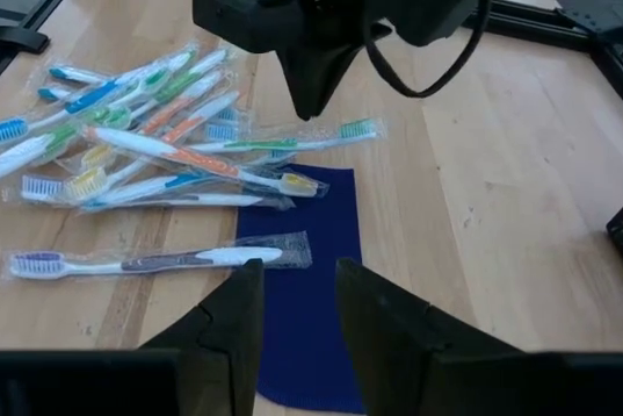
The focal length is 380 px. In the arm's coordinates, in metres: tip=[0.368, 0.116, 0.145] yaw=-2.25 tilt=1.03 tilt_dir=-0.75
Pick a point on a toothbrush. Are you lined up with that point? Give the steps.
Toothbrush: pixel (34, 265)
Spot straight below the gripper: (251, 390)
Gap right in the image ≈ -0.141 m
Gap up in the image ≈ 0.065 m
Image right, in the arm's axes = (cos(yaw), sin(yaw)) = (cos(-2.25), sin(-2.25)) = (-0.628, -0.778)
Image up, in the arm's axes = (-sin(yaw), cos(yaw)) = (0.778, -0.628)
Move = gap right × image right + gap up × image up = -0.141 × (-0.628, -0.778) + 0.065 × (0.778, -0.628) = (0.139, 0.069) m
Goal = tip + move = (0.368, 0.116) + (0.139, 0.069) = (0.507, 0.185) m
Length of the move = √(0.139² + 0.069²) = 0.155 m
Lined up (within 0.02 m)? 0.155 ≥ 0.02, so no
